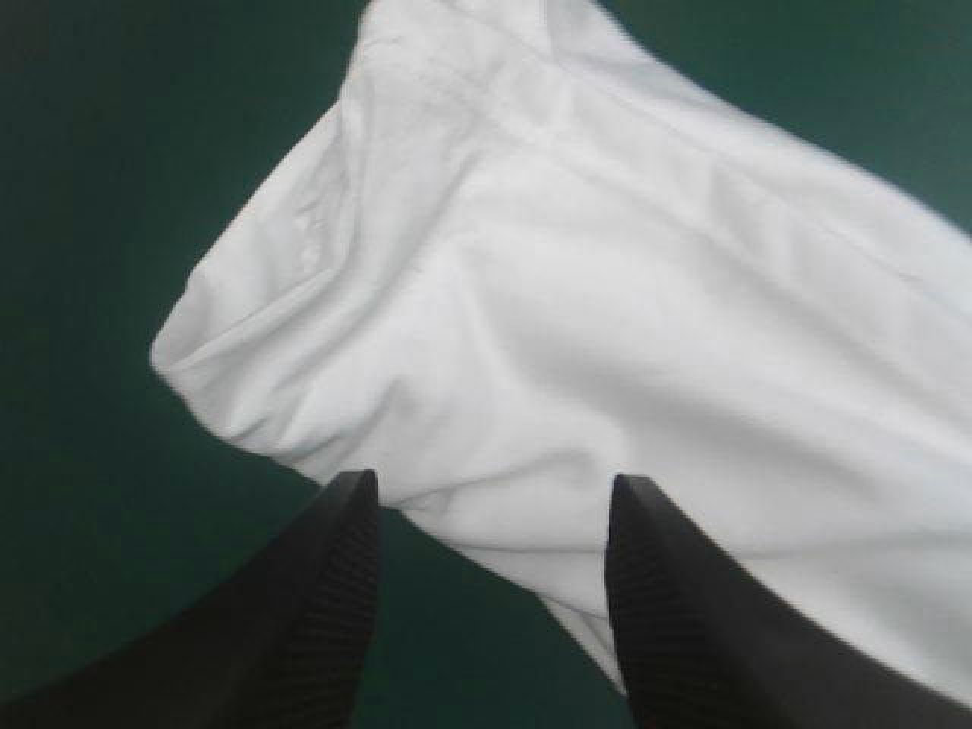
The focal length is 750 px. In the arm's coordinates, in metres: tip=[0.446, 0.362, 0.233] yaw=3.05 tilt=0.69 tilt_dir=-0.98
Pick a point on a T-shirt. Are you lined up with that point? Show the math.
T-shirt: at (609, 289)
Where the gripper would land if lowered straight down: (679, 493)
Gap right in the image ≈ -0.013 m
Gap up in the image ≈ 0.062 m
Image right, in the arm's axes = (cos(yaw), sin(yaw)) = (cos(3.05), sin(3.05)) = (-0.996, 0.091)
Image up, in the arm's axes = (-sin(yaw), cos(yaw)) = (-0.091, -0.996)
Move = gap right × image right + gap up × image up = -0.013 × (-0.996, 0.091) + 0.062 × (-0.091, -0.996) = (0.007, -0.063) m
Target = tip + move = (0.446, 0.362) + (0.007, -0.063) = (0.453, 0.299) m
Distance to move = √(0.007² + (-0.063)²) = 0.063 m
Lined up (within 0.02 m)? 0.063 ≥ 0.02, so no
